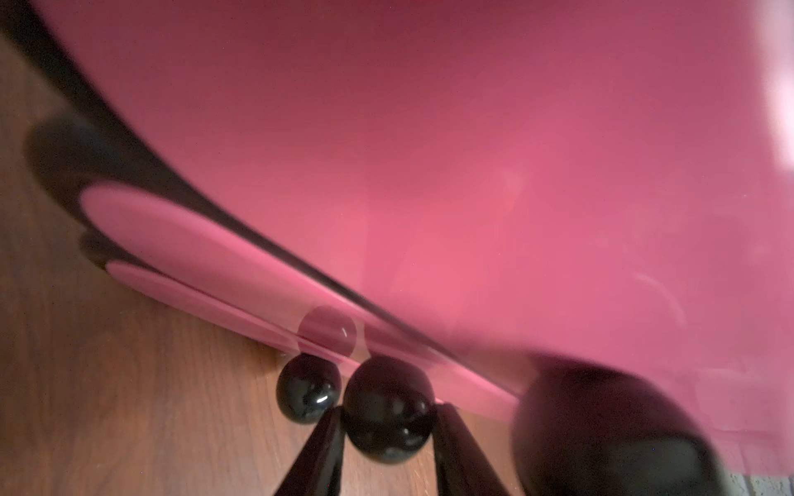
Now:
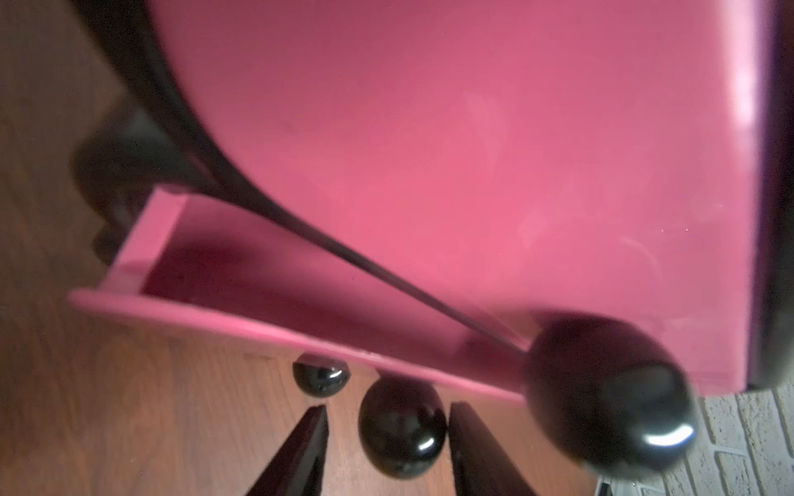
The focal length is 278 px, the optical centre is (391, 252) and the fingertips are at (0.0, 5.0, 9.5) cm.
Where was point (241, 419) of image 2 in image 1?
[220, 434]
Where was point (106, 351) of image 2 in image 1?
[90, 347]
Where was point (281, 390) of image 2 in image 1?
[266, 407]
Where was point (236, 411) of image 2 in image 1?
[216, 424]
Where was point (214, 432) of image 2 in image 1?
[189, 445]
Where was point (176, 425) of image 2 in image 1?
[151, 432]
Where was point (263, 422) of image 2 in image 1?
[243, 440]
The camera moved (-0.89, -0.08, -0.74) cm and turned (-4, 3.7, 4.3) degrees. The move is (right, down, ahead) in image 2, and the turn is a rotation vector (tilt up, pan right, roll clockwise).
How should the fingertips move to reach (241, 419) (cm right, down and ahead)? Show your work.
Same point in image 1: (220, 434)
Lens distortion: small
Corrected for the turn = (220, 434) rotated by (4, -3.7, -4.3) degrees = (216, 427)
Disparity in x = 216 − 241 = -25 px
Pixels from centre = 216 − 391 = -175 px
Depth = (focal length × move right − pixels from centre × move ahead) / disparity = (278 × (-0.89) − (-175) × (-0.74)) / (-25) = (-247.42 − 129.5) / (-25) = -376.92 / (-25) = 15.1 cm
Right of the camera ≈ -8.2 cm
Down from the camera ≈ 8.5 cm
Offset = (right, down, depth) − fingertips = (-8.2, 8.5, 15.1) − (0.0, 5.0, 9.5) = (-8.2, 3.5, 5.6) cm
Between the fingers? no
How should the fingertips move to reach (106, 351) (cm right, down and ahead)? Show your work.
Same point in image 1: (90, 347)
Lens distortion: small
Corrected for the turn = (90, 347) rotated by (4, -3.7, -4.3) degrees = (64, 356)
Disparity in x = 64 − 106 = -42 px
Pixels from centre = 64 − 391 = -327 px
Depth = (focal length × move right − pixels from centre × move ahead) / disparity = (278 × (-0.89) − (-327) × (-0.74)) / (-42) = (-247.42 − 241.98) / (-42) = -489.4 / (-42) = 11.7 cm
Right of the camera ≈ -12.0 cm
Down from the camera ≈ 3.8 cm
Offset = (right, down, depth) − fingertips = (-12.0, 3.8, 11.7) − (0.0, 5.0, 9.5) = (-12.0, -1.2, 2.2) cm
Between the fingers? no
